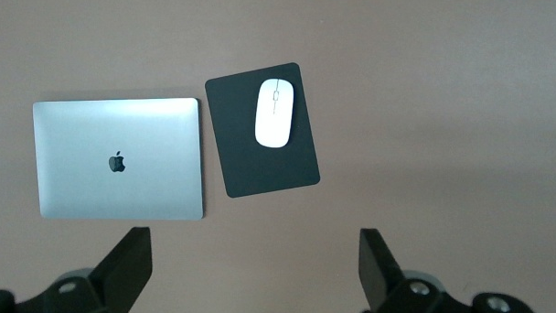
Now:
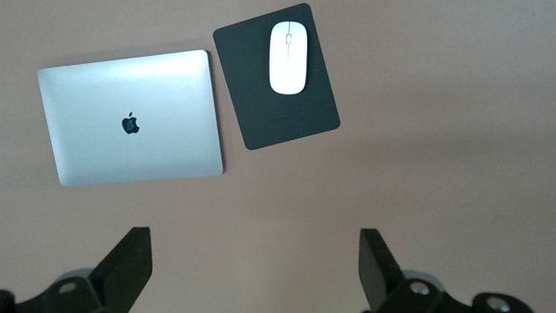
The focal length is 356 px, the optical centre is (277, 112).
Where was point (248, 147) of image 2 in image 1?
[229, 195]
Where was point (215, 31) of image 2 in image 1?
[207, 81]
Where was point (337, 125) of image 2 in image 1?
[317, 181]
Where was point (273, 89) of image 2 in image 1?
[258, 141]
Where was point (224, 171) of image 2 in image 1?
[204, 216]
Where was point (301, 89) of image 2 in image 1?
[284, 143]
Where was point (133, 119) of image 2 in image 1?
[120, 158]
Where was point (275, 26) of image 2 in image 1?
[264, 82]
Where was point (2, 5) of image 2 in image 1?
[8, 40]
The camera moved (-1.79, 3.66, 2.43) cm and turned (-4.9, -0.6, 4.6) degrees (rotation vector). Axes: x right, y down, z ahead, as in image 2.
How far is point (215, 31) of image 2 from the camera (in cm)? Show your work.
Same point in image 1: (207, 81)
Lens distortion: small
With the camera's turn undone = (207, 81) rotated by (4.9, 0.6, -4.6) degrees = (207, 56)
Parallax in y = 56 − 31 = 25 px
Pixels from centre = 56 − 112 = -56 px
Depth = (focal length × move down − pixels from centre × move ahead) ÷ parallax = (356 × 3.66 − (-56) × 2.43) ÷ 25 = (1302.96 − (-136.08)) ÷ 25 = 1439.04 ÷ 25 = 57.6 cm
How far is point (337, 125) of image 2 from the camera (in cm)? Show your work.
Same point in image 1: (317, 181)
Lens distortion: small
With the camera's turn undone = (317, 181) rotated by (4.9, 0.6, -4.6) degrees = (324, 146)
Parallax in y = 146 − 125 = 21 px
Pixels from centre = 146 − 112 = 34 px
Depth = (focal length × move down − pixels from centre × move ahead) ÷ parallax = (356 × 3.66 − 34 × 2.43) ÷ 21 = (1302.96 − 82.62) ÷ 21 = 1220.34 ÷ 21 = 58.1 cm
